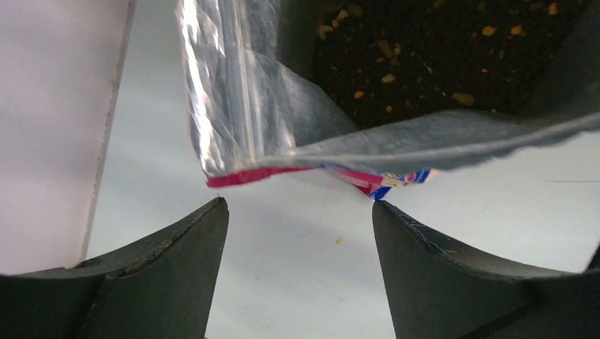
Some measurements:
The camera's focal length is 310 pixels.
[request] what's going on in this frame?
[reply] Two black gripper fingers are pointing at an open, silver-lined bag of dark brown bits with lighter flecks, over a pale surface.
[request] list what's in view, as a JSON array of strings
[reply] ["open bag with silvery lining", "dark brown bits with lighter flecks inside the bag", "two black gripper fingers", "pale surface", "small orange-brown crumb on the surface", "pale panel at the left"]
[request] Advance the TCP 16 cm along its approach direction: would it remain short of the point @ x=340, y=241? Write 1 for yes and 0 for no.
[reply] 0
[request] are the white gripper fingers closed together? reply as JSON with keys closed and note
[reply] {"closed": false, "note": "the fingers are black, not white, and there's a gap between them"}
